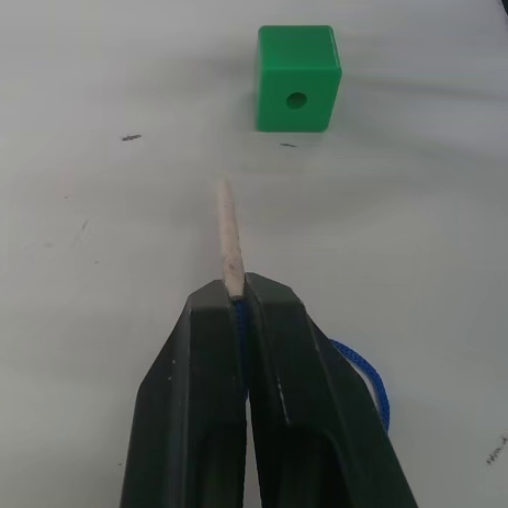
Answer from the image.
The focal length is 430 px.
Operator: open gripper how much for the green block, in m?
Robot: 0.030 meters.
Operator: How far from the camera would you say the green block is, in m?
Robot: 0.156 meters.
